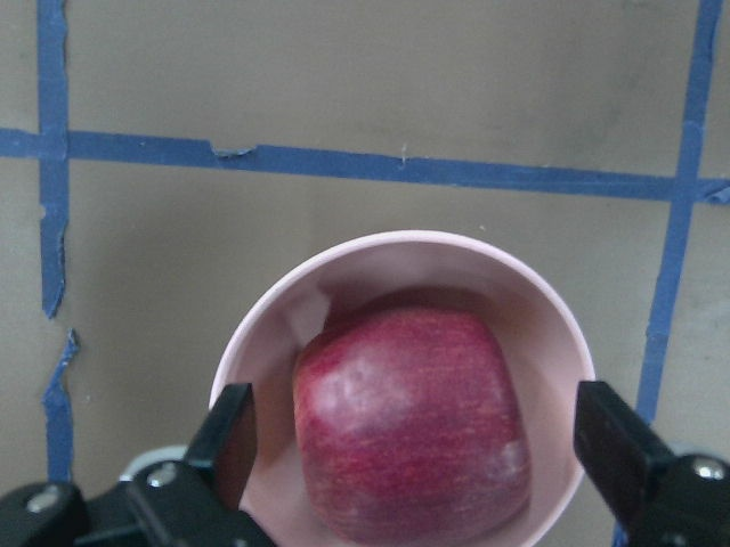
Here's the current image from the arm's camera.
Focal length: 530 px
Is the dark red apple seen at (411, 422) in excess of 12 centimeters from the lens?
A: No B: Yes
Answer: B
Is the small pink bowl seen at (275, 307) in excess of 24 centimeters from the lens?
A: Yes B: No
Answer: B
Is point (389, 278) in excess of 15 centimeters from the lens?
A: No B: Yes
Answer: B
